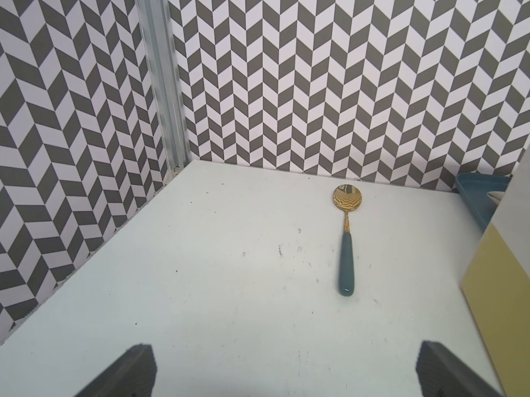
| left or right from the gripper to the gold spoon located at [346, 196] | right |
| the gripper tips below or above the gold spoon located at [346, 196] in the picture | below |
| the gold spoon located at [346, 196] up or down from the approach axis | down |
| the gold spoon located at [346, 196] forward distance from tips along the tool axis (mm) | 283 |
